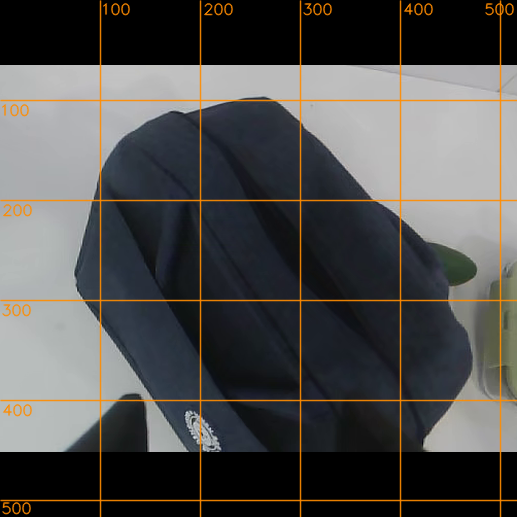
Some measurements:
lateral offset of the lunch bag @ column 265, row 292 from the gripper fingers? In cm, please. right: 1.1
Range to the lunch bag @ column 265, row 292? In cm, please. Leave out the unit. 21.9
